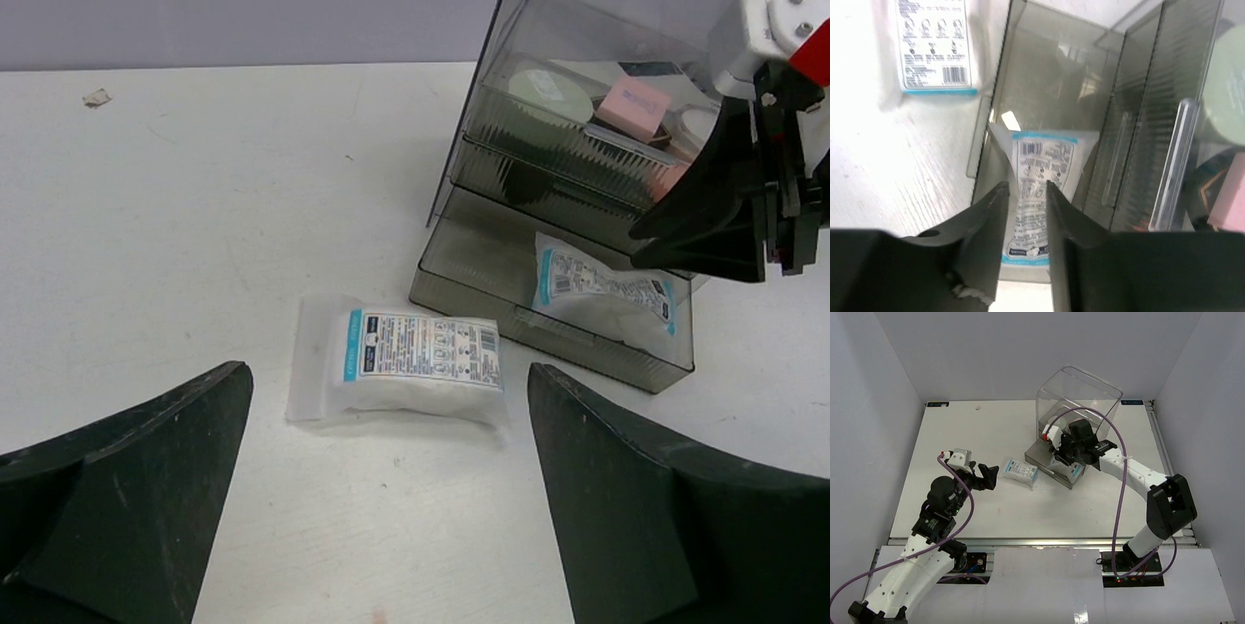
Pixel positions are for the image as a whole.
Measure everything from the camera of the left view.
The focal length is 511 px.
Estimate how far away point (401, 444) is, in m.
0.384
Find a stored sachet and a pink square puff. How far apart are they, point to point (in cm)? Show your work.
Stored sachet: at (603, 288), depth ~ 44.5 cm
Pink square puff: at (635, 102), depth ~ 44.4 cm
Offset across the image ~ 16.6 cm
Depth offset = 44.5 - 44.4 = 0.1 cm
Straight-line distance = sqrt(offset across the image**2 + depth offset**2) = sqrt(16.6**2 + 0.1**2) = 16.6 cm
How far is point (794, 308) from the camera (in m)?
0.548
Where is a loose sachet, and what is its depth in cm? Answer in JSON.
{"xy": [402, 361], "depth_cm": 37.9}
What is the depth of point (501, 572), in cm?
34.9
